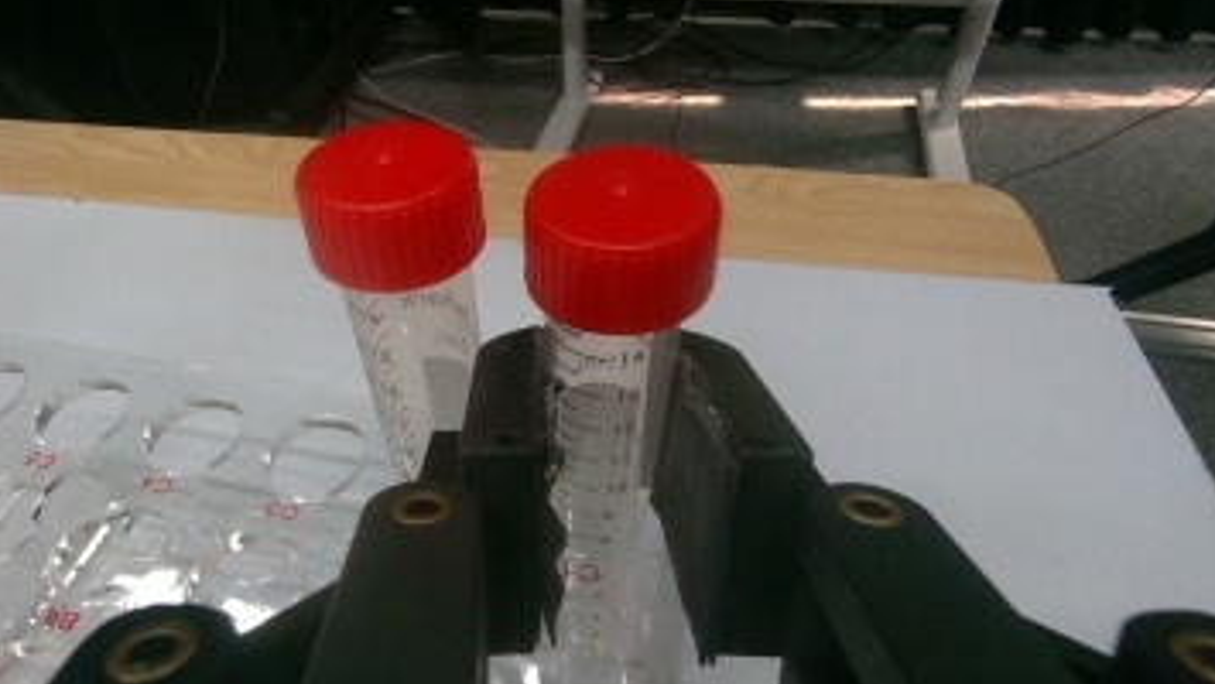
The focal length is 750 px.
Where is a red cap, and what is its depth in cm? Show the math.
Pixel: (388, 182)
Edges: (305, 229), (477, 185)
Apparent size = sqrt((477 - 305)^2 + (229 - 185)^2) = 178 px
True size: about 2.0 cm
Depth = focal length * true size / apparent size = 750 * 2.0 / 178 = 8.4 cm
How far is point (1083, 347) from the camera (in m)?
0.227
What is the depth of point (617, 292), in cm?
6.2
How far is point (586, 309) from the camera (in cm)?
6.4
